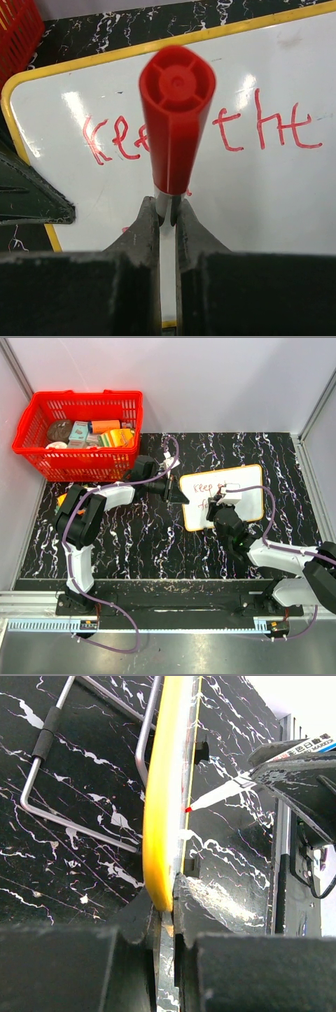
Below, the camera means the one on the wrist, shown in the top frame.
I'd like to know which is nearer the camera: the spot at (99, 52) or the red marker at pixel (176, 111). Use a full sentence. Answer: Between the spot at (99, 52) and the red marker at pixel (176, 111), the one more in the foreground is the red marker at pixel (176, 111).
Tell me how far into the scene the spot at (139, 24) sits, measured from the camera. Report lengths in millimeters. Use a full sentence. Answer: The estimated depth of the spot at (139, 24) from the camera is 488 mm.
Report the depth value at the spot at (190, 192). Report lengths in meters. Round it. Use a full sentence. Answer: The spot at (190, 192) has a depth from the camera of 0.19 m.
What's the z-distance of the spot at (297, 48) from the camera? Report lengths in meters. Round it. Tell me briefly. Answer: The spot at (297, 48) sits 0.16 m from the camera.
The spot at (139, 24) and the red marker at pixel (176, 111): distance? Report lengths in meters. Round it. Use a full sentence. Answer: A straight line from the spot at (139, 24) to the red marker at pixel (176, 111) would be 0.50 m long.
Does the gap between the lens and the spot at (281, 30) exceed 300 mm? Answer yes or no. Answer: no
